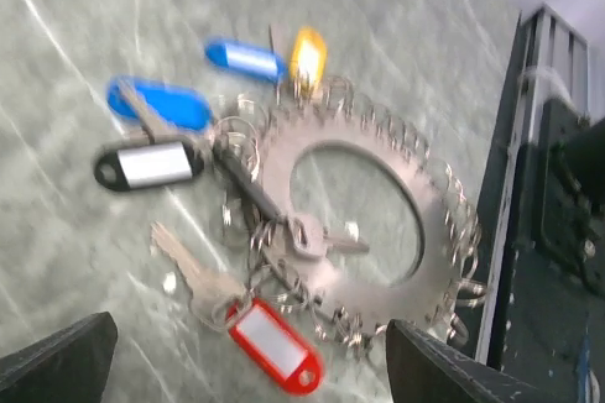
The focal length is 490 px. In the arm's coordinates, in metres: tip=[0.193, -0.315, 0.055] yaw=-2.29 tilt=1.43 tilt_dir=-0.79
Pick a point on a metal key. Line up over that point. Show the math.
Metal key: at (212, 287)
Going straight down, the gripper lands at: (199, 371)
Gap right in the image ≈ 0.002 m
Gap up in the image ≈ 0.036 m
Image right, in the arm's axes = (cos(yaw), sin(yaw)) = (cos(-2.29), sin(-2.29)) = (-0.659, -0.752)
Image up, in the arm's axes = (-sin(yaw), cos(yaw)) = (0.752, -0.659)
Move = gap right · image right + gap up · image up = 0.002 · (-0.659, -0.752) + 0.036 · (0.752, -0.659) = (0.026, -0.025) m
New position = tip + move = (0.193, -0.315) + (0.026, -0.025) = (0.219, -0.340) m
Length of the move = √(0.026² + (-0.025)²) = 0.036 m
Lined up before moving (within 0.02 m)? 0.036 ≥ 0.02, so no
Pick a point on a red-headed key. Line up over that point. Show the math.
Red-headed key: at (261, 333)
Going straight down, the gripper lands at: (199, 371)
Gap right in the image ≈ 0.025 m
Gap up in the image ≈ 0.020 m
Image right, in the arm's axes = (cos(yaw), sin(yaw)) = (cos(-2.29), sin(-2.29)) = (-0.659, -0.752)
Image up, in the arm's axes = (-sin(yaw), cos(yaw)) = (0.752, -0.659)
Move = gap right · image right + gap up · image up = 0.025 · (-0.659, -0.752) + 0.020 · (0.752, -0.659) = (-0.001, -0.032) m
New position = tip + move = (0.193, -0.315) + (-0.001, -0.032) = (0.192, -0.347) m
Length of the move = √((-0.001)² + (-0.032)²) = 0.032 m
Lined up before moving (within 0.02 m)? 0.032 ≥ 0.02, so no
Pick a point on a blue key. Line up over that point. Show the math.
Blue key: at (231, 55)
Going straight down, the gripper lands at: (199, 371)
Gap right in the image ≈ -0.001 m
Gap up in the image ≈ 0.172 m
Image right, in the arm's axes = (cos(yaw), sin(yaw)) = (cos(-2.29), sin(-2.29)) = (-0.659, -0.752)
Image up, in the arm's axes = (-sin(yaw), cos(yaw)) = (0.752, -0.659)
Move = gap right · image right + gap up · image up = -0.001 · (-0.659, -0.752) + 0.172 · (0.752, -0.659) = (0.130, -0.113) m
New position = tip + move = (0.193, -0.315) + (0.130, -0.113) = (0.323, -0.428) m
Length of the move = √(0.130² + (-0.113)²) = 0.172 m
Lined up before moving (within 0.02 m)? 0.172 ≥ 0.02, so no
